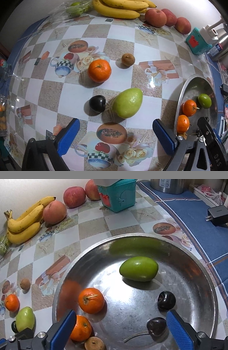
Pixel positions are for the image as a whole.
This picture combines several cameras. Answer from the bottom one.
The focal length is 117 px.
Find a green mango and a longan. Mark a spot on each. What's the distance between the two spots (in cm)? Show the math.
Green mango: at (139, 271), depth ≈ 15.6 cm
Longan: at (94, 345), depth ≈ 12.9 cm
Offset across the image ≈ 11.1 cm
Depth offset = 15.6 - 12.9 = 2.7 cm
Straight-line distance = √(offset across the image² + depth offset²) = √(11.1² + 2.7²) = 11.4 cm
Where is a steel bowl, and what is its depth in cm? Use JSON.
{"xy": [208, 284], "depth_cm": 13.3}
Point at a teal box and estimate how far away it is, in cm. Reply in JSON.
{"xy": [119, 194], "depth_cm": 21.1}
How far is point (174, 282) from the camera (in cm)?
17.3
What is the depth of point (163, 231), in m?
0.218
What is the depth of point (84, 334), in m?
0.132
